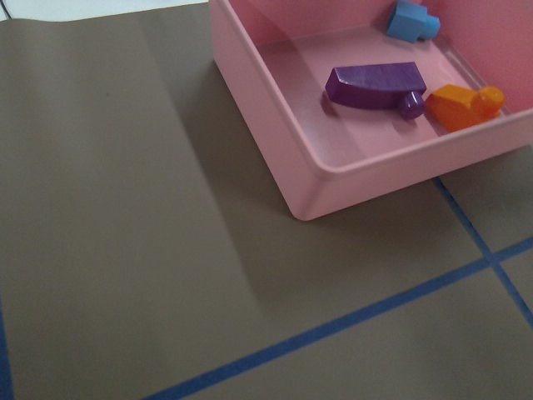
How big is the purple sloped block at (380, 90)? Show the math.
Physical size ≈ 10.2 cm
Endpoints: (326, 90), (425, 90)
Size in the image = 425 - 326 = 99 px
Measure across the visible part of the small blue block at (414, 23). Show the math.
Physical size ≈ 6.1 cm
Endpoints: (390, 15), (437, 31)
Size in the image = √((437 - 390)² + (31 - 15)²) = 50 px
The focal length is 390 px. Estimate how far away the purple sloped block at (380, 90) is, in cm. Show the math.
Distance from the camera = focal length · physical size / size in the image = 390 · 10.2 / 99 = 40.2 cm
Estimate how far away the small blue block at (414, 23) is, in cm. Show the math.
Distance from the camera = focal length · physical size / size in the image = 390 · 6.1 / 50 = 47.6 cm
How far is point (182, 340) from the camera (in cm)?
28.8
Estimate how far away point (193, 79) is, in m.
0.408
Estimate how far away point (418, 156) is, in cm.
28.8
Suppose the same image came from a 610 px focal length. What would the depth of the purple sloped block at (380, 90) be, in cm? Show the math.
Distance from the camera = focal length · physical size / size in the image = 610 · 10.2 / 99 = 62.8 cm
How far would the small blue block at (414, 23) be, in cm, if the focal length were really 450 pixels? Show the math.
Distance from the camera = focal length · physical size / size in the image = 450 · 6.1 / 50 = 54.9 cm
